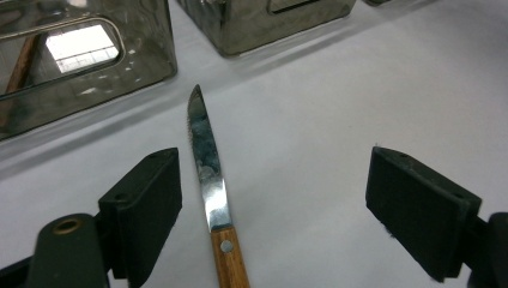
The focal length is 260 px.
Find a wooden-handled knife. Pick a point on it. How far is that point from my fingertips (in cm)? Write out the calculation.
Where the fingertips would meet: pixel (276, 161), depth ≈ 11.4 cm
Wooden-handled knife: pixel (210, 180), depth ≈ 15.7 cm
Forward = object depth - fingertip depth = 15.7 - 11.4 = 4.3 cm
Right of the fingertips ≈ -3.6 cm
Down from the fingertips ≈ 1.4 cm
Distance = sqrt(forward^2 + right^2 + down^2) = sqrt(4.3^2 + (-3.6)^2 + 1.4^2) = 5.8 cm
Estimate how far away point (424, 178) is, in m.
0.073
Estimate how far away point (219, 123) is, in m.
0.181
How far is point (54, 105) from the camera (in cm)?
15.2
